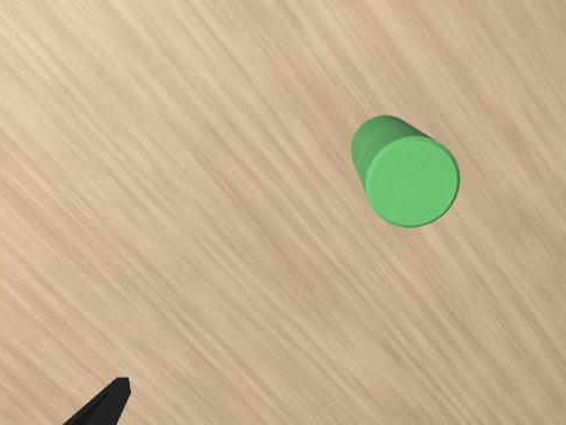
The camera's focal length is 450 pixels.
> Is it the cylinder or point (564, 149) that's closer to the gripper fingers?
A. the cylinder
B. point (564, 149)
A
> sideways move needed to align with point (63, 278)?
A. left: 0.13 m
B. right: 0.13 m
A
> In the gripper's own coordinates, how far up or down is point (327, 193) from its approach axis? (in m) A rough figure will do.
up: 0.01 m
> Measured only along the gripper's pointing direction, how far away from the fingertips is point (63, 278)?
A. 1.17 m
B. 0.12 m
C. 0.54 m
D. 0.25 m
B
